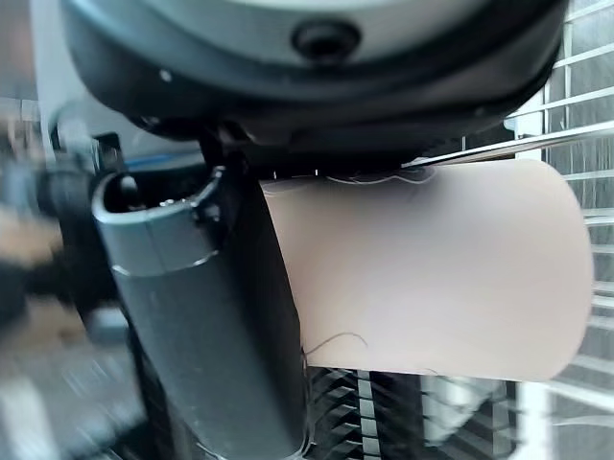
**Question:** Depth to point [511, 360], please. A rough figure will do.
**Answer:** approx. 90 mm

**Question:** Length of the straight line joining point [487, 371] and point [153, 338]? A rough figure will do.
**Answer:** approx. 96 mm

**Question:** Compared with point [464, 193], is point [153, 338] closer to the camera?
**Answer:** yes

